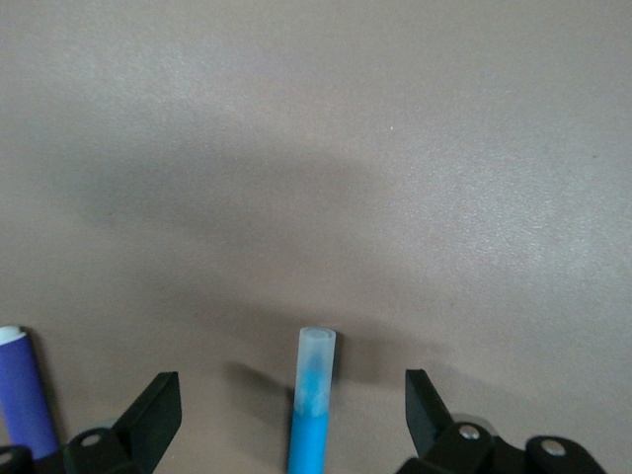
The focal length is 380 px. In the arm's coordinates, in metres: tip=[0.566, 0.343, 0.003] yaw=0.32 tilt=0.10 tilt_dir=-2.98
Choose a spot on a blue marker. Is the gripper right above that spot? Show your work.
Blue marker: pixel (313, 426)
Where the gripper would land: (293, 377)
Offset right in the image ≈ 0.009 m
Offset up in the image ≈ -0.019 m
Image right, in the arm's axes = (cos(yaw), sin(yaw)) = (cos(0.32), sin(0.32)) = (0.949, 0.315)
Image up, in the arm's axes = (-sin(yaw), cos(yaw)) = (-0.315, 0.949)
Move = offset right × image right + offset up × image up = 0.009 × (0.949, 0.315) + (-0.019) × (-0.315, 0.949) = (0.015, -0.015) m
Goal = tip + move = (0.566, 0.343) + (0.015, -0.015) = (0.581, 0.328) m
Length of the move = √(0.015² + (-0.015)²) = 0.021 m
Lined up (within 0.02 m)? 0.021 ≥ 0.02, so no
